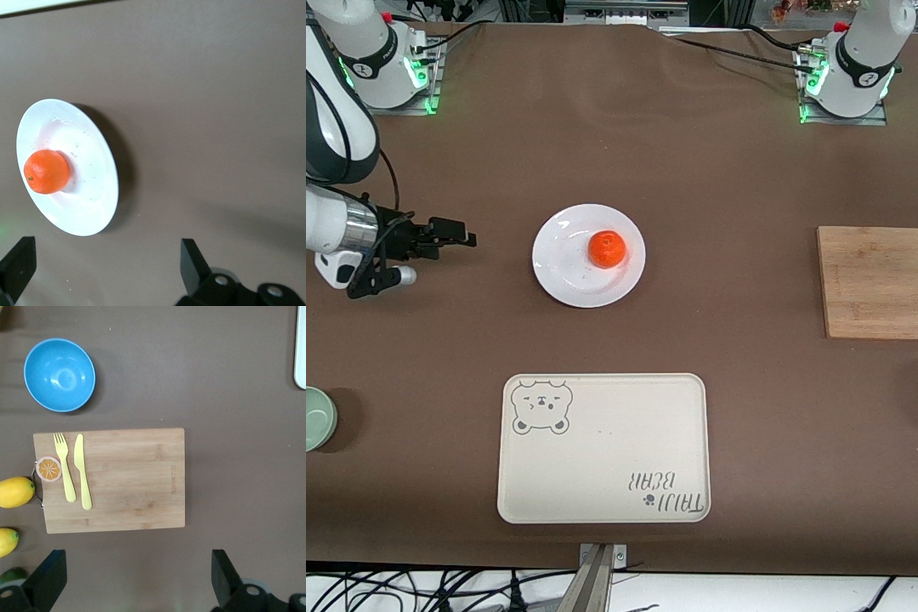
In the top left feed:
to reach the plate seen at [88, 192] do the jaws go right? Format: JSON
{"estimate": false}
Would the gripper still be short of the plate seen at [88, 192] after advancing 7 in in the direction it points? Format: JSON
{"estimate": true}
